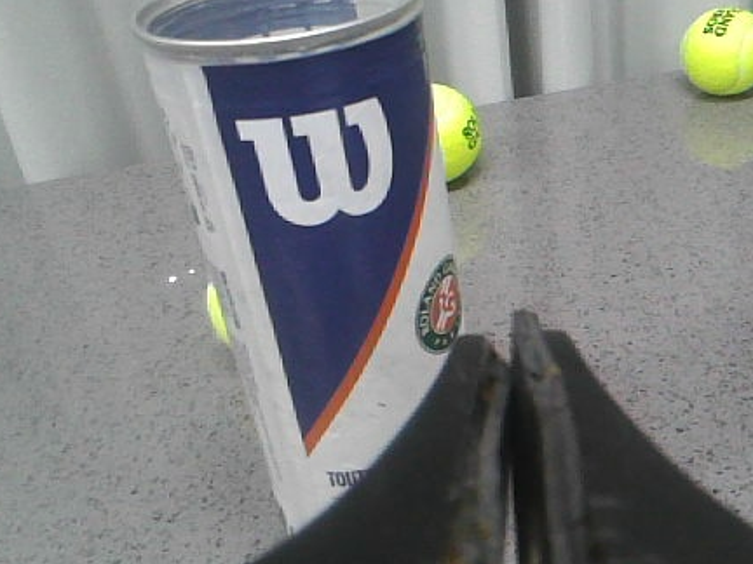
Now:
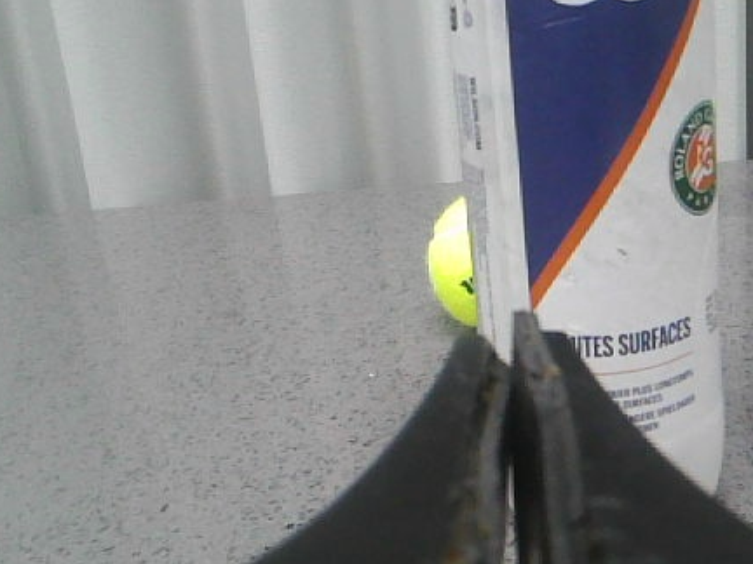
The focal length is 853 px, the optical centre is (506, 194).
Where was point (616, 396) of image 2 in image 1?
hidden
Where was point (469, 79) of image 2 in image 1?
[220, 271]
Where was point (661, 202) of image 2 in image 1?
[411, 357]
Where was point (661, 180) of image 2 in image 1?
[409, 341]
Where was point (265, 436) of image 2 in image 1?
[68, 525]
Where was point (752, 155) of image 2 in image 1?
[517, 94]
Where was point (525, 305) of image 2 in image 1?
[301, 451]
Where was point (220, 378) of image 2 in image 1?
[8, 456]
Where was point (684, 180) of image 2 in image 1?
[430, 332]
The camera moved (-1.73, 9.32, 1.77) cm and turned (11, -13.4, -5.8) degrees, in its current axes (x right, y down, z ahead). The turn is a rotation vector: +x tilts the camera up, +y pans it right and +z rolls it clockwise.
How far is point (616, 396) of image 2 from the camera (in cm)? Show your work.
Same point in image 1: hidden, so can't triangulate
Estimated depth ≈ 23.2 cm
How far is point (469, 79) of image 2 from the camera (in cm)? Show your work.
Same point in image 1: (220, 271)
Lens distortion: small
Without the rotation = (220, 271) rotated by (-11, 13.4, 5.8) degrees = (410, 414)
Disparity in y = 414 - 79 = 335 px
Pixels from centre = 414 - 194 = 220 px
Depth = (focal length · move down - pixels from centre · move ahead) / disparity = (853 · 9.32 - 220 · 1.77) / 335 = (7949.96 - 389.4) / 335 = 7560.56 / 335 = 22.6 cm
